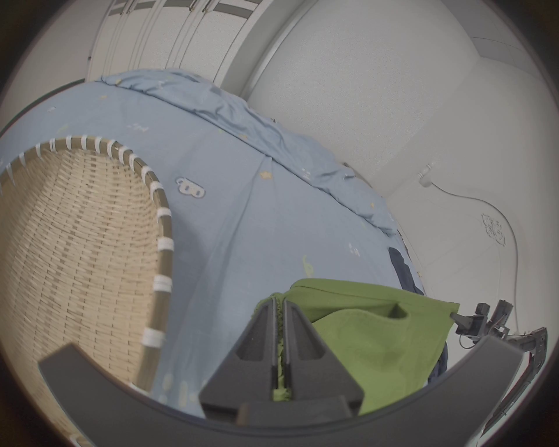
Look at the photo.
Depth difference? pixel column 384, row 267 vs. pixel column 242, row 194.
1: 0.26m
2: 0.17m
2
Depth of pixel column 170, row 248 from the viewer?
1: 0.08m
2: 0.14m
3: 0.04m
4: 0.26m
1
How far off is pixel column 276, row 101 from whoever took this picture?
1: 1.11m
2: 2.38m
1
Compare pixel column 226, row 118 with pixel column 305, row 270: which one is closer to the camera?
1: pixel column 226, row 118
2: pixel column 305, row 270
2
In this image, is pixel column 369, row 137 over 2m away from the camera?
1: No
2: Yes
1
Distance of pixel column 170, row 248 relative to pixel column 242, row 194?
1: 0.09m
2: 0.44m
3: 0.20m
4: 0.96m
3
How much distance lies between pixel column 226, row 118 and pixel column 384, row 267, point to point?
1: 1.12m
2: 0.71m
2
